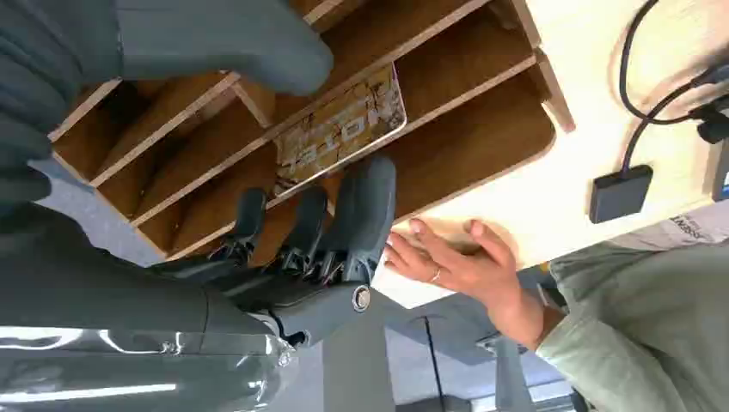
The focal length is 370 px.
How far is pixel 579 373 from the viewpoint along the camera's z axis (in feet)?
1.65

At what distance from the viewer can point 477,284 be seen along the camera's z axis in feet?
1.53

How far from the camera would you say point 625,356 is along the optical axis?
50.0cm

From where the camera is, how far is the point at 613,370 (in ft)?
1.62

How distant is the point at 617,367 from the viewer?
1.621 ft

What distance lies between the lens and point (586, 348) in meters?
0.50

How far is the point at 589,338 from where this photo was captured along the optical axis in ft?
1.63
